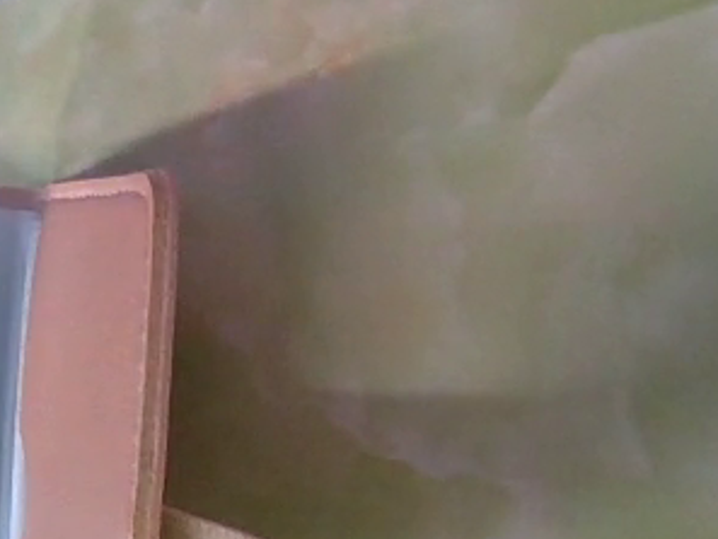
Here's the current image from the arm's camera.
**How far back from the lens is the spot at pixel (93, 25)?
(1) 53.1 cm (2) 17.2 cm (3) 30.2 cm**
2

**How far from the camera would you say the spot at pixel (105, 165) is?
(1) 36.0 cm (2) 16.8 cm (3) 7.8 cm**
2

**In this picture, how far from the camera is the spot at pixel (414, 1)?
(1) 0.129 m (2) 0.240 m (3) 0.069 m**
1

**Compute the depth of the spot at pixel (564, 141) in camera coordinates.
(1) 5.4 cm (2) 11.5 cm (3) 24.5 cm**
2

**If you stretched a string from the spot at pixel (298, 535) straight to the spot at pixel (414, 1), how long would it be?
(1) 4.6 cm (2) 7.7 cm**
2

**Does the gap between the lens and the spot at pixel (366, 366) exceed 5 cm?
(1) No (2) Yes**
2

